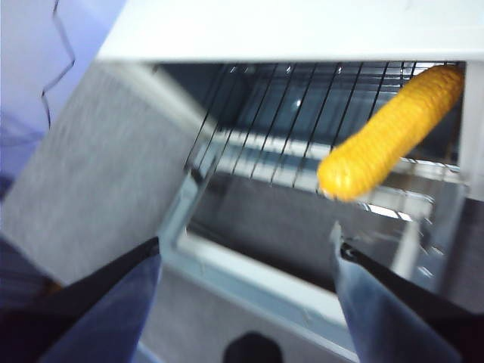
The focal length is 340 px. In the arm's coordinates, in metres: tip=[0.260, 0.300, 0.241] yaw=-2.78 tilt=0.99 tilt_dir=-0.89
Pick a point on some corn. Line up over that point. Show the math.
Corn: pixel (361, 162)
Spot straight below the gripper: (354, 327)
Offset right in the image ≈ 0.043 m
Offset up in the image ≈ 0.084 m
Image right, in the arm's axes = (cos(yaw), sin(yaw)) = (cos(-2.78), sin(-2.78)) = (-0.935, -0.354)
Image up, in the arm's axes = (-sin(yaw), cos(yaw)) = (0.354, -0.935)
Move = offset right × image right + offset up × image up = 0.043 × (-0.935, -0.354) + 0.084 × (0.354, -0.935) = (-0.010, -0.094) m
New position = tip + move = (0.260, 0.300) + (-0.010, -0.094) = (0.250, 0.206) m
Distance to move = √((-0.010)² + (-0.094)²) = 0.095 m
Lined up to begin with (within 0.02 m)? 0.095 ≥ 0.02, so no
